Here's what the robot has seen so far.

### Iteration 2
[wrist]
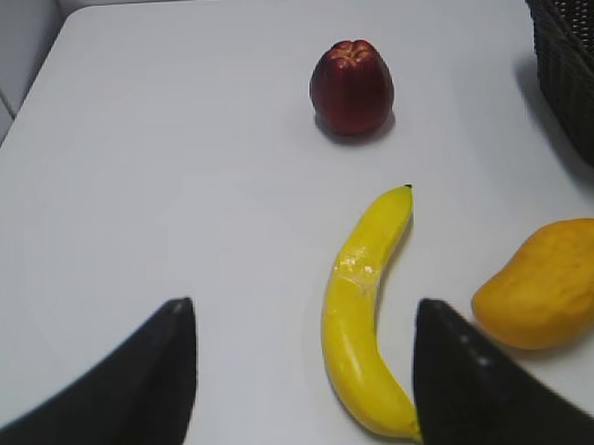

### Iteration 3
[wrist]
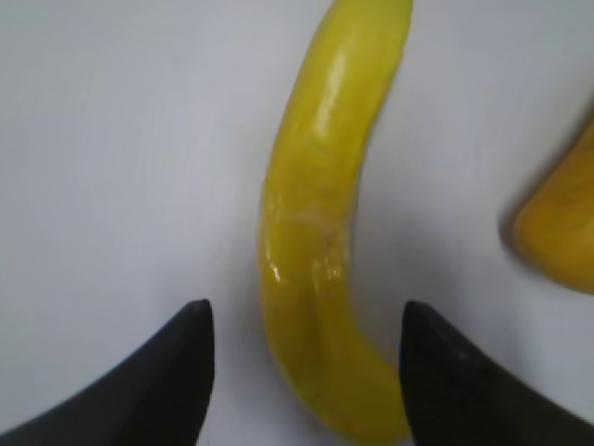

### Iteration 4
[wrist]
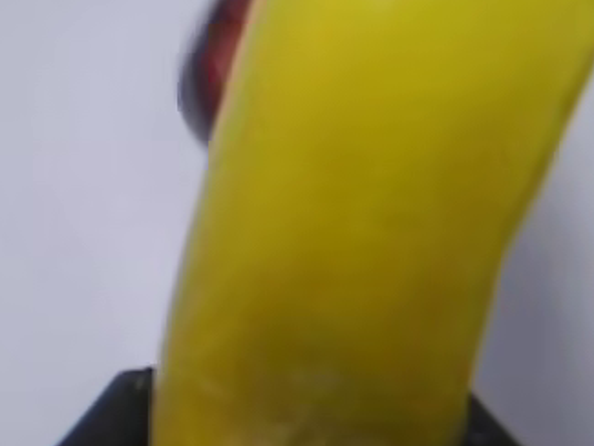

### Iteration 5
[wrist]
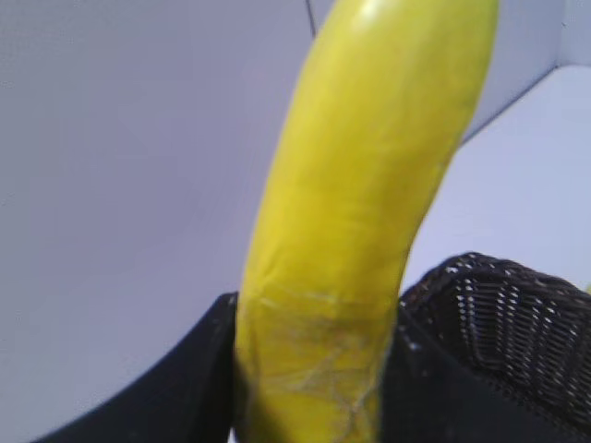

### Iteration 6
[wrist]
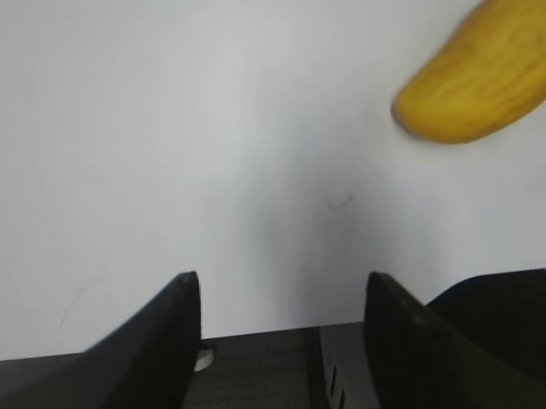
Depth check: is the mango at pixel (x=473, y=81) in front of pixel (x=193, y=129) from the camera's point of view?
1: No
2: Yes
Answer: 2: Yes
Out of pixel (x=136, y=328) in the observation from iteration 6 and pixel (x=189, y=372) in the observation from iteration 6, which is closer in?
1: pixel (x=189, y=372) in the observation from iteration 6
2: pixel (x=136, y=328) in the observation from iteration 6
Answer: 2: pixel (x=136, y=328) in the observation from iteration 6
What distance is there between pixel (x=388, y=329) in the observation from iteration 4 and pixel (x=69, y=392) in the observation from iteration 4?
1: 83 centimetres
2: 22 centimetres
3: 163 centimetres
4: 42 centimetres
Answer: 2: 22 centimetres
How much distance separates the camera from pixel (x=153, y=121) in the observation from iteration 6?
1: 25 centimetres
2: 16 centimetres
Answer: 1: 25 centimetres
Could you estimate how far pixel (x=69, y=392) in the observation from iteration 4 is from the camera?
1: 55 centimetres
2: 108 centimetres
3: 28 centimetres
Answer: 3: 28 centimetres
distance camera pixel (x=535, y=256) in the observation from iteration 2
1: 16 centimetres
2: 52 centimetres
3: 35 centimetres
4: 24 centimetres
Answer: 3: 35 centimetres
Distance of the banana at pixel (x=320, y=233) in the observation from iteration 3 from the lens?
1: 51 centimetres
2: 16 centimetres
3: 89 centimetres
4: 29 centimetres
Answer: 2: 16 centimetres
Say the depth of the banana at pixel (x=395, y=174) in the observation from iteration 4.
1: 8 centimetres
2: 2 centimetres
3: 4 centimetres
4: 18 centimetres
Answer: 1: 8 centimetres
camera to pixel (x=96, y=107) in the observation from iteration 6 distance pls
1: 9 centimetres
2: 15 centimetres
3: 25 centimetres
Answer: 3: 25 centimetres
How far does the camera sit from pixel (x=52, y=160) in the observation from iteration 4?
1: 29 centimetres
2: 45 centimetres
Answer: 1: 29 centimetres
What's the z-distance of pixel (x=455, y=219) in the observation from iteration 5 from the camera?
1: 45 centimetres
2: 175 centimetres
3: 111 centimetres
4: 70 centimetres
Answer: 1: 45 centimetres
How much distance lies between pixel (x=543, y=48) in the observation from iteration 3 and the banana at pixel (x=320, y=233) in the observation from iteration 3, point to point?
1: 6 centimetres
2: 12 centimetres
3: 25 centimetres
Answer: 2: 12 centimetres
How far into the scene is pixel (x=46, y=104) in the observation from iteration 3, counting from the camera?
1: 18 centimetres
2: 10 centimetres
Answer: 1: 18 centimetres
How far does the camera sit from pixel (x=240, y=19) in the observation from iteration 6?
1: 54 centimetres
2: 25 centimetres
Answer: 2: 25 centimetres
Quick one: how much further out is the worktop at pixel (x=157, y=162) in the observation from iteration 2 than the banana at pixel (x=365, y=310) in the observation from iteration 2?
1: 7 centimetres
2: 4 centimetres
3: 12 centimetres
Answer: 3: 12 centimetres
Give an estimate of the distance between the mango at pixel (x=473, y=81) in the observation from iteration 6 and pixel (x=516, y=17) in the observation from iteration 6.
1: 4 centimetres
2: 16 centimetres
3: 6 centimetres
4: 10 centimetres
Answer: 1: 4 centimetres
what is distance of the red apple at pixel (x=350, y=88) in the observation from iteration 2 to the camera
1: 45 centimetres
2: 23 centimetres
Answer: 1: 45 centimetres
